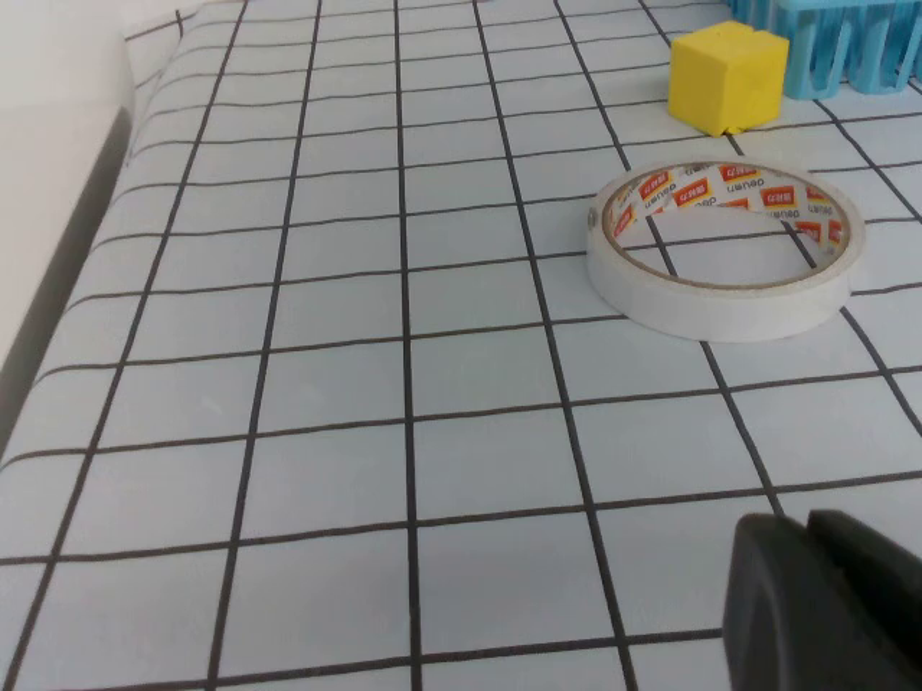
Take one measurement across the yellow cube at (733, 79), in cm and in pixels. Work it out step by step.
Physical span ≈ 4.8 cm
Edges: (670, 73), (782, 84)
Span in the image = √((782 - 670)² + (84 - 73)²) = 113 px
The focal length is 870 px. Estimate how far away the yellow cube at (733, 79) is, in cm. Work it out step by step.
Distance from the camera = focal length × physical span / span in the image = 870 × 4.8 / 113 = 37.0 cm
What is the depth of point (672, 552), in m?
0.224
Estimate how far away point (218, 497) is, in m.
0.251
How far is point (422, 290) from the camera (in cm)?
32.3
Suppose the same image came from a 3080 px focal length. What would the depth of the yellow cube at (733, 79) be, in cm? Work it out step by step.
Distance from the camera = focal length × physical span / span in the image = 3080 × 4.8 / 113 = 130.8 cm
